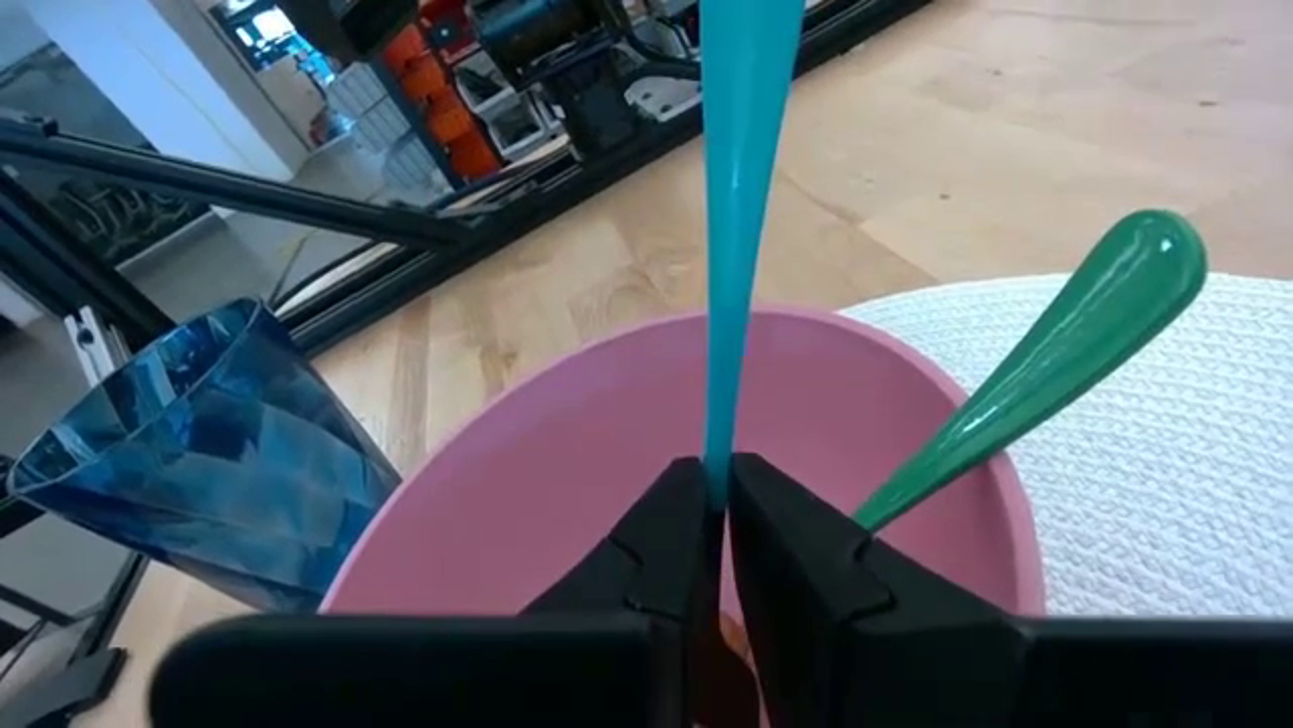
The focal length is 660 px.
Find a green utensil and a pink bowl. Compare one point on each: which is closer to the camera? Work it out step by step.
Green utensil: pixel (1031, 365), depth ≈ 9.7 cm
Pink bowl: pixel (506, 504), depth ≈ 18.2 cm
Depths: 9.7 < 18.2
Answer: green utensil
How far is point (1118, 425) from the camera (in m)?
0.177
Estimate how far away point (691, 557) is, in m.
0.069
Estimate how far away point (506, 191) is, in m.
0.515
